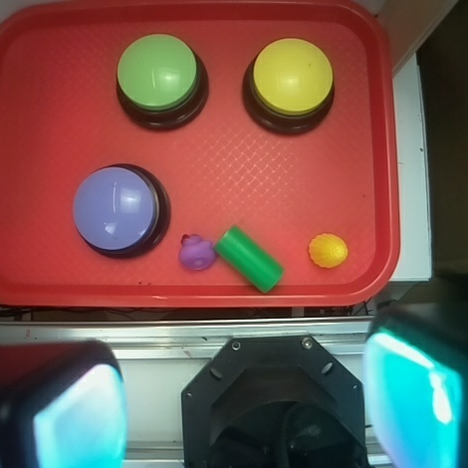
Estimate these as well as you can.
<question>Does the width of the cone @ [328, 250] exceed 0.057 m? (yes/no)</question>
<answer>no</answer>
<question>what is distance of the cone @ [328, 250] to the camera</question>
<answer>The cone @ [328, 250] has a depth from the camera of 0.291 m.</answer>
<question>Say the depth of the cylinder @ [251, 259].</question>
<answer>Measured from the camera, the cylinder @ [251, 259] is 0.281 m away.</answer>
